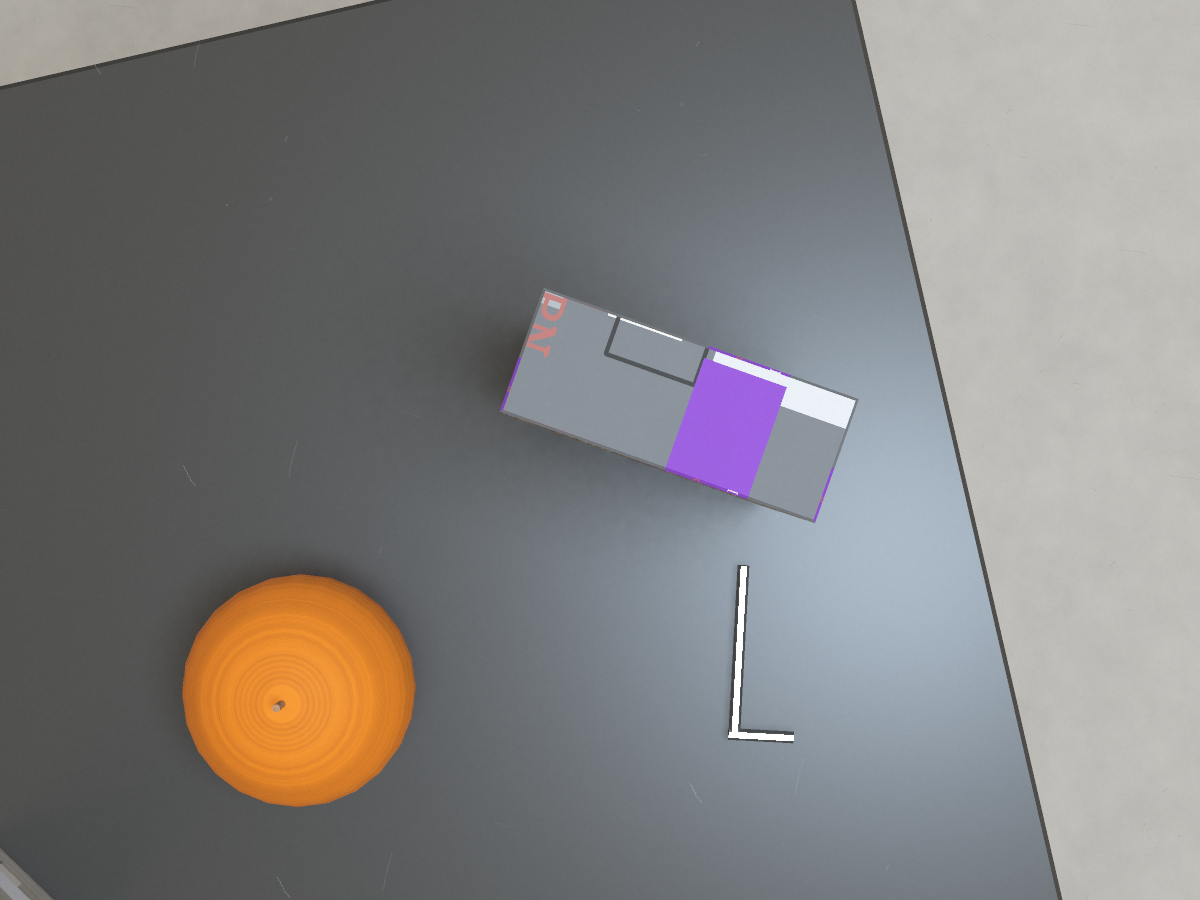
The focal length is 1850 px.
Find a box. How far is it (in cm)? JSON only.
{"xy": [678, 405], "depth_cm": 50.6}
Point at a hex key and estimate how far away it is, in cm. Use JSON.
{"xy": [739, 672], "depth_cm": 66.9}
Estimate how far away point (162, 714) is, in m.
0.672
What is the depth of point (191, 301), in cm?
67.3
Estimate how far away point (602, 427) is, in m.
0.506
